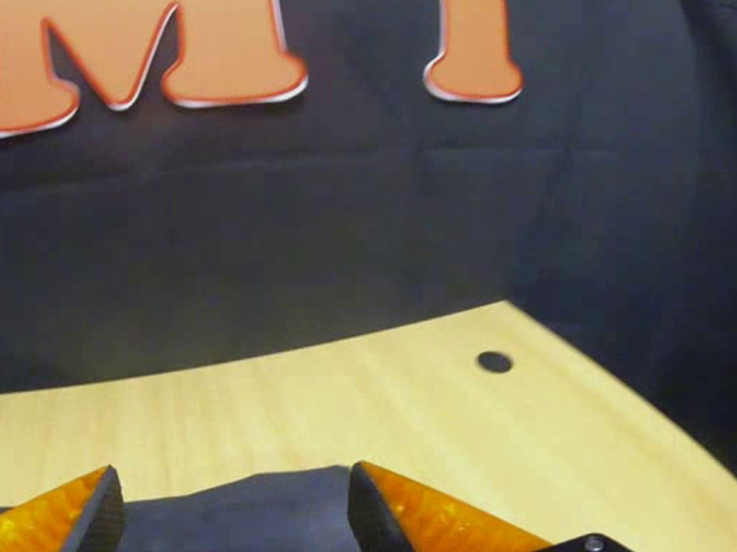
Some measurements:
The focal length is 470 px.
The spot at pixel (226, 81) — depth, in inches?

Approximately 15.9 in.

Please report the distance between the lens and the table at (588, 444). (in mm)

About 466 mm from the camera.

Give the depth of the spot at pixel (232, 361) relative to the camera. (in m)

Close to 0.591 m.

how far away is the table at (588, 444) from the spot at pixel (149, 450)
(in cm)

Straight line: 50.7 cm.

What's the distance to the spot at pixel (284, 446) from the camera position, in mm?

About 446 mm from the camera.

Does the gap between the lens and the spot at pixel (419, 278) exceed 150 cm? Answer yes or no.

no

